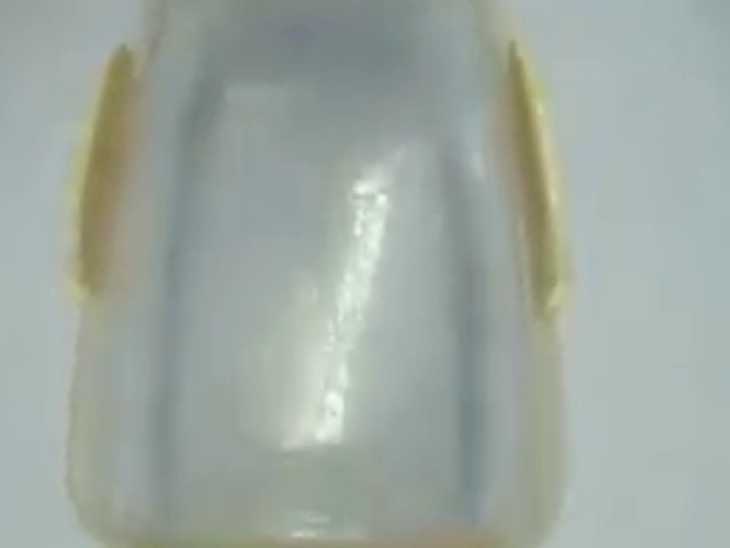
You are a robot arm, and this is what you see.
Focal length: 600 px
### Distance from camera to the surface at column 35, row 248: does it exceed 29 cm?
no

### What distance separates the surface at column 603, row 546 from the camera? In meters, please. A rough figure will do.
0.18 m

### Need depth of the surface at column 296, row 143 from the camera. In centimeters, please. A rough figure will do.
21 cm

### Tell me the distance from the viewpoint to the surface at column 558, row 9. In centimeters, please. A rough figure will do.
27 cm

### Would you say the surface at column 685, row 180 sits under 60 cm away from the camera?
yes

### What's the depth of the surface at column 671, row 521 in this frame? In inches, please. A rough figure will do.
7 in

